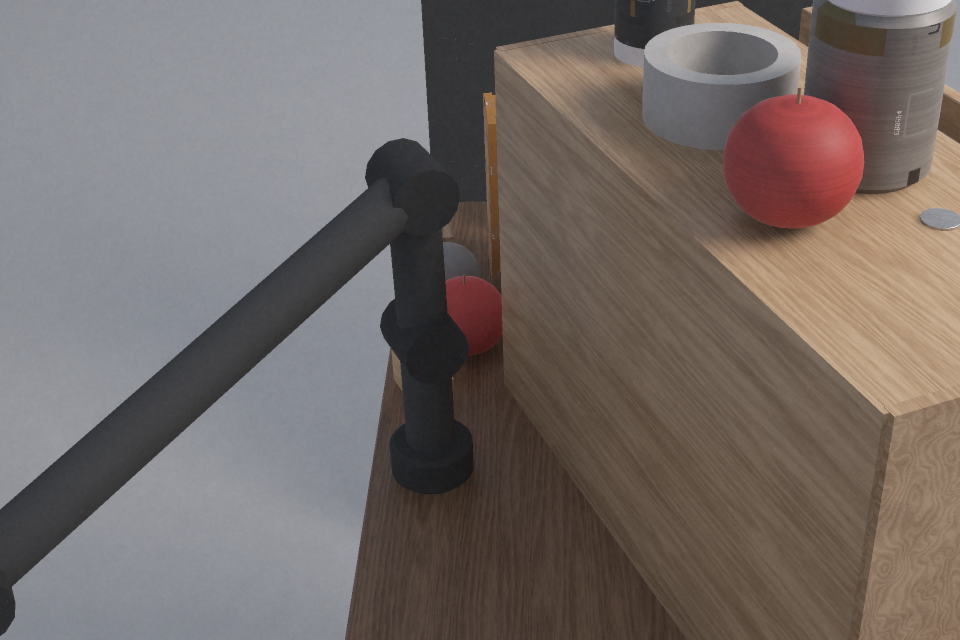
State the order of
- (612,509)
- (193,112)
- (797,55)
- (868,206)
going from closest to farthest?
(868,206), (797,55), (612,509), (193,112)

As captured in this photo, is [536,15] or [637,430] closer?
[637,430]

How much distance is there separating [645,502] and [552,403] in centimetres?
16.7

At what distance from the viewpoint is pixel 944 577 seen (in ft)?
2.606

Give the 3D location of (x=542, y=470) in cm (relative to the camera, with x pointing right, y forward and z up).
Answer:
(5.2, 118.6, -12.6)

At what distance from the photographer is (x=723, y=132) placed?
0.946 m

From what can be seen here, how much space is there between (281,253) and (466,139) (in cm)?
143.6

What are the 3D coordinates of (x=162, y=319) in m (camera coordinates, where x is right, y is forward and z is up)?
(-0.691, 3.074, 0.001)

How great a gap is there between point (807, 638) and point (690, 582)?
155 millimetres

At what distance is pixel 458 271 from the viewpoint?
135.6cm

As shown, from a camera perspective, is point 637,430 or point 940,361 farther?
point 637,430

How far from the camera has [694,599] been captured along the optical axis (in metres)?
0.992

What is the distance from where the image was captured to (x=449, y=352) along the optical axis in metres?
1.096

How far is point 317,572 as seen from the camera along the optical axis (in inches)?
94.58

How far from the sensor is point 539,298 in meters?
1.145

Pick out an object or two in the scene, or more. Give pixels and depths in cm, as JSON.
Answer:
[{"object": "coin", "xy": [940, 219], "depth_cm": 86.3}]

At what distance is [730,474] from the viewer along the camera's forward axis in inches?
35.03

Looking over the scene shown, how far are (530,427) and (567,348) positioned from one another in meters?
0.144
